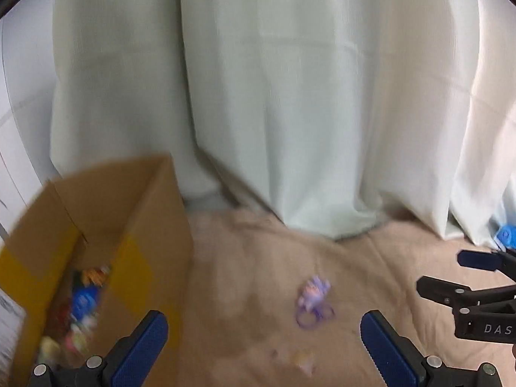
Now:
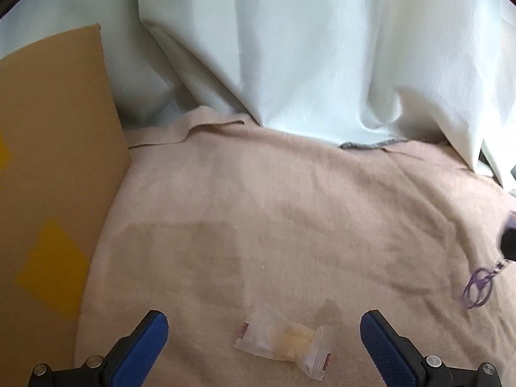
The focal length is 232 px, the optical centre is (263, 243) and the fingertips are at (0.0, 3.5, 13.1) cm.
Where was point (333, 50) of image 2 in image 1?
[334, 158]
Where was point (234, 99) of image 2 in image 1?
[265, 205]
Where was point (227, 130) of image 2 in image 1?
[259, 226]
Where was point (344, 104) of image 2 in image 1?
[341, 199]
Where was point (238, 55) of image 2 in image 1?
[268, 179]
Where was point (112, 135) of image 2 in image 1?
[184, 231]
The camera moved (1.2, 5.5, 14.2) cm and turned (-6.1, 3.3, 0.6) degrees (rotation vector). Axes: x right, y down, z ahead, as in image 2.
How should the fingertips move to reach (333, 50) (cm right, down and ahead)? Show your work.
Match in image 1: (334, 158)
Lens distortion: too large to triangulate
Depth by eye: about 18.0 cm
Right of the camera: about 7.8 cm
Down from the camera: about -21.3 cm
Offset = (right, down, depth) - fingertips = (7.8, -21.3, 18.0) - (0.0, 3.5, 13.1) = (7.8, -24.8, 4.9) cm
Between the fingers? no
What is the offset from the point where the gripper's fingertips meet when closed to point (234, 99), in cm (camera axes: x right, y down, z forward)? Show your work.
Match in image 1: (265, 205)
Lens distortion: too large to triangulate
Depth by eye: about 21.5 cm
Right of the camera: about -3.1 cm
Down from the camera: about -15.5 cm
Offset = (right, down, depth) - fingertips = (-3.1, -15.5, 21.5) - (0.0, 3.5, 13.1) = (-3.1, -19.0, 8.4) cm
Between the fingers? no
